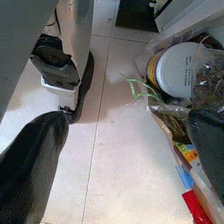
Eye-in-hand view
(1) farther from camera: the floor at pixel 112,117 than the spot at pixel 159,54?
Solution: yes
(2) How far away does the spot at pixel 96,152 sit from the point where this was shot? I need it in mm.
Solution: approximately 586 mm
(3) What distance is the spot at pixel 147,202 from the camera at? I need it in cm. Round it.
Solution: approximately 61 cm
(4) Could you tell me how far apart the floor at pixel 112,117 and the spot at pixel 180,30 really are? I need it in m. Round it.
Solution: approximately 0.33 m
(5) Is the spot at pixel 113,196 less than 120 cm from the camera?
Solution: yes
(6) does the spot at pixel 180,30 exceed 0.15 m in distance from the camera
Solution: yes
